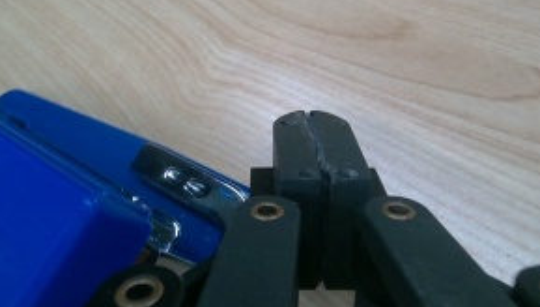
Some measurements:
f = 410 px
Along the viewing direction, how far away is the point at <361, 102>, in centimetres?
Roughly 11.7 cm.
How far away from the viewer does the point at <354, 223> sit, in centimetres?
Roughly 7.7 cm.
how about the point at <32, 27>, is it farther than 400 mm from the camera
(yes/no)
No.
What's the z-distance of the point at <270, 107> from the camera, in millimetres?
Roughly 127 mm.
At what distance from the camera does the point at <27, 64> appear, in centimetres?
Roughly 18.2 cm.
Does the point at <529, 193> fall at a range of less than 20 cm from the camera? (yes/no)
Yes.
